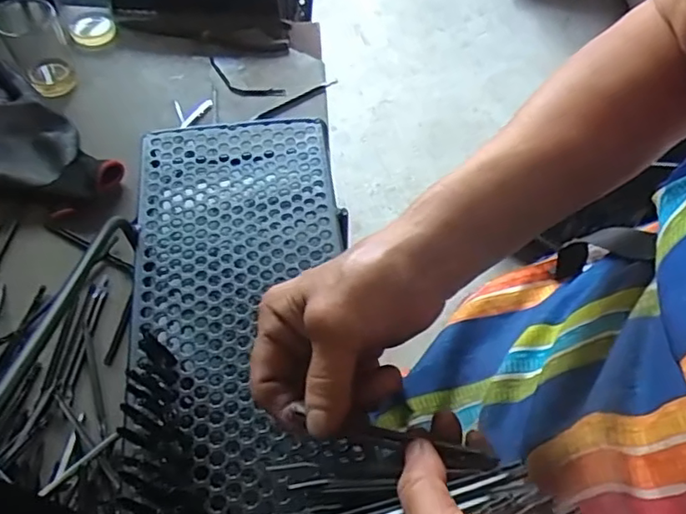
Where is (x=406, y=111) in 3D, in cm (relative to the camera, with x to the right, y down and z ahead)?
(15.3, -34.8, 140.2)

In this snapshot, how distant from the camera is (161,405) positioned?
13.71 inches

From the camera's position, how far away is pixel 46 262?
496mm

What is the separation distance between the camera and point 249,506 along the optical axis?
0.32 meters

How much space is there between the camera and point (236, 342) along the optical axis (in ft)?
1.22

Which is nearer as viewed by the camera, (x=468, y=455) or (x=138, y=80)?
(x=468, y=455)

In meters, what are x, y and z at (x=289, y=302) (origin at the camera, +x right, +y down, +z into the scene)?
(-0.027, 0.023, 0.297)

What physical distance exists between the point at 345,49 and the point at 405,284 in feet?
4.33

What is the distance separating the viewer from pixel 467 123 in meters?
1.39

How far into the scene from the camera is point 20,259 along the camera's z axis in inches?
19.58

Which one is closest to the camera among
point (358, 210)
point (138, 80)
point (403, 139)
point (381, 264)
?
point (381, 264)

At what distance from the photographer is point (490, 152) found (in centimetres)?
31.7

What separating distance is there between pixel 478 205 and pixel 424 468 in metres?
0.13

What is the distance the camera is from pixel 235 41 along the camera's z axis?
2.155 feet

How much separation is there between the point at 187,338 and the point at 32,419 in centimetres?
14.9

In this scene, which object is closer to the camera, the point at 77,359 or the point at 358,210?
the point at 77,359

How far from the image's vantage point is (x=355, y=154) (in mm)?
1309

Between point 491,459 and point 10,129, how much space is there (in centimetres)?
51.0

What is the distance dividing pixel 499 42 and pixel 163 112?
119.5cm

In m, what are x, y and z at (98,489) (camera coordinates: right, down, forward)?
(-0.167, 0.159, 0.401)

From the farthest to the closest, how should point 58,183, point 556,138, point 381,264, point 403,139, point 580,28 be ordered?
point 580,28
point 403,139
point 58,183
point 556,138
point 381,264

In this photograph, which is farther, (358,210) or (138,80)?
(358,210)

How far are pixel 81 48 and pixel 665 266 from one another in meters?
0.63
